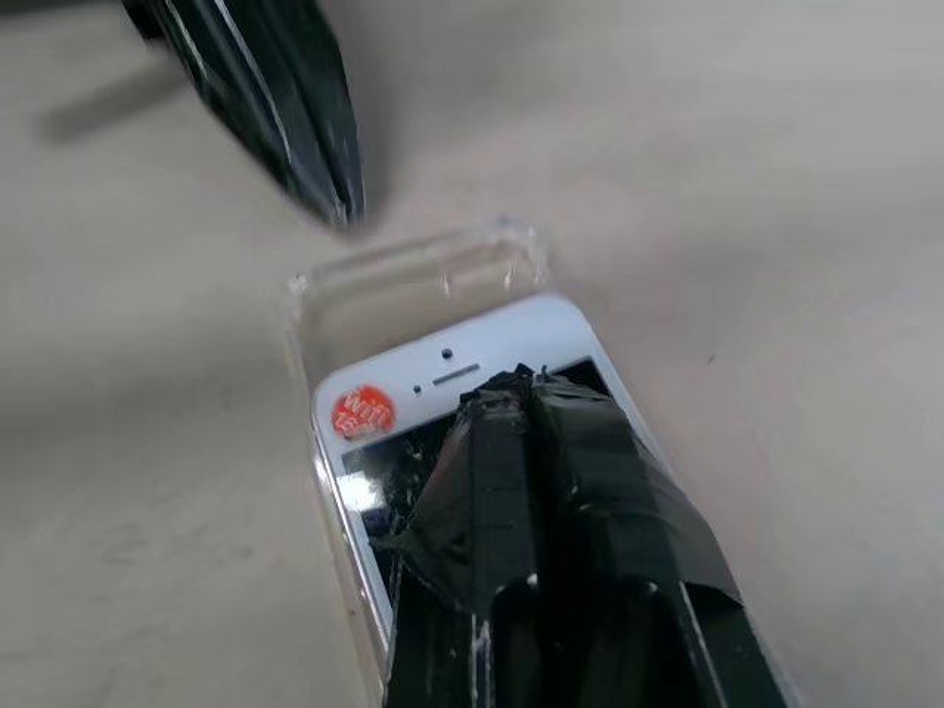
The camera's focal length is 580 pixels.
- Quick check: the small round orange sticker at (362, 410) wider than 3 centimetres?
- No
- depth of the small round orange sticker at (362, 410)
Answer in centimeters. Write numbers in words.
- Eleven centimetres
